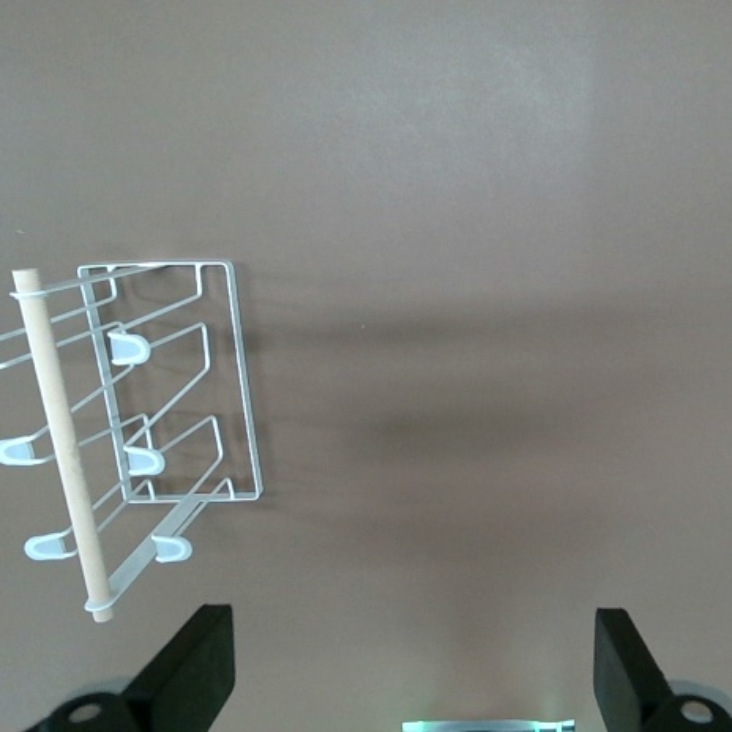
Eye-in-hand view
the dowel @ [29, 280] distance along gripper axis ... 21cm
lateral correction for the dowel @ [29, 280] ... left
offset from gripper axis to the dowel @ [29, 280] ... left 25cm / up 11cm
